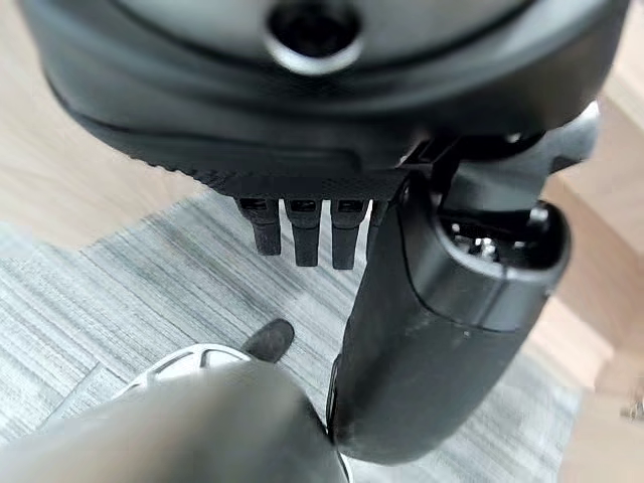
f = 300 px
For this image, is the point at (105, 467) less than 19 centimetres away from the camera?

Yep.

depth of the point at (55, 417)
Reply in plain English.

Depth: 47.6 centimetres.

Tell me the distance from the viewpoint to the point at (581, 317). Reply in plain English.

I'd estimate 58.0 centimetres.

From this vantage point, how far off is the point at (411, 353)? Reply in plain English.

Somewhere near 7.1 centimetres.

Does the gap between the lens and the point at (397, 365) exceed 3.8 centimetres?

Yep.

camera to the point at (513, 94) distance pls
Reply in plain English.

The point at (513, 94) sits about 4.7 centimetres away.

